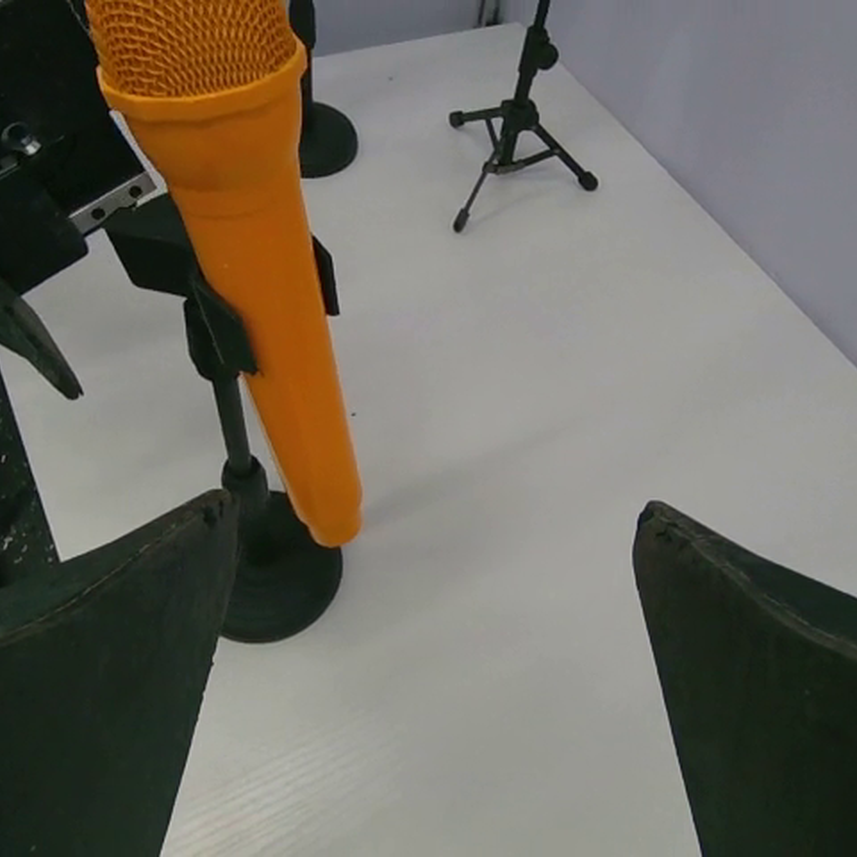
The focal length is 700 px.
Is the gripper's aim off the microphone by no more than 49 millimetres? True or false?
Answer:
false
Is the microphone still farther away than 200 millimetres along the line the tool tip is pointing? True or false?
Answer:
false
